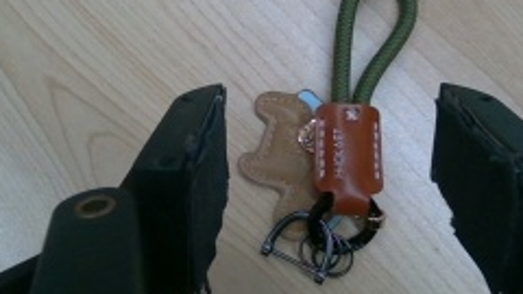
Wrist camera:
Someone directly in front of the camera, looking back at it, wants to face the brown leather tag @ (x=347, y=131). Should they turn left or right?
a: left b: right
a: left
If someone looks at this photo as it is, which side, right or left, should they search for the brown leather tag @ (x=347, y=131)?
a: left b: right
b: right
